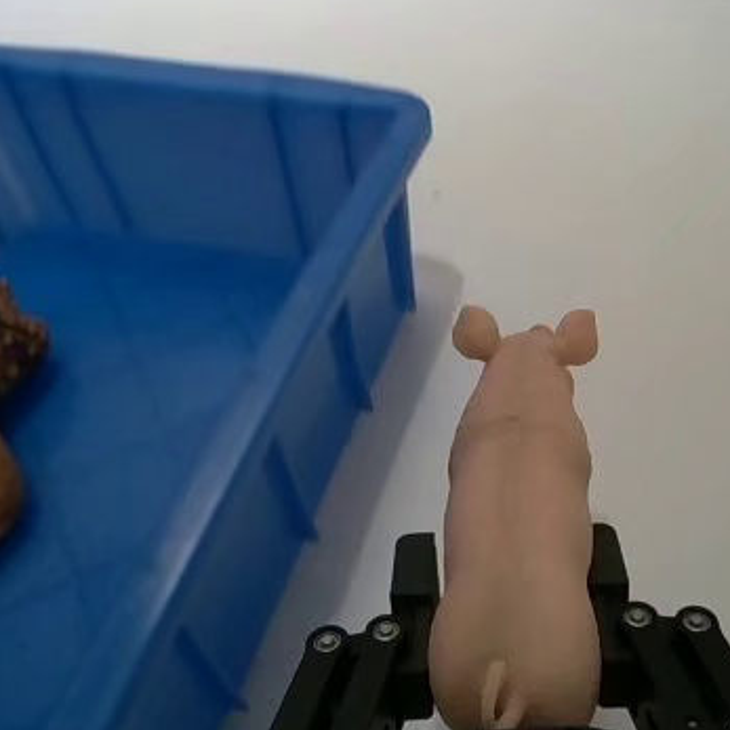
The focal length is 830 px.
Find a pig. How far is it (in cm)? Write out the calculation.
Position in the image: (518, 440)
Opposite edges: (444, 518), (592, 518)
Size in pixels = 592 - 444 = 148 px
True size ≈ 2.7 cm
Depth = focal length · true size / size in pixels = 830 · 2.7 / 148 = 15.1 cm
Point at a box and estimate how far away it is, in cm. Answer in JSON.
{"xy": [236, 97], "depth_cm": 26.0}
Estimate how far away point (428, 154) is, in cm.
35.3
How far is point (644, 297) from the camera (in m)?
0.295
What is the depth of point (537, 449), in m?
0.157
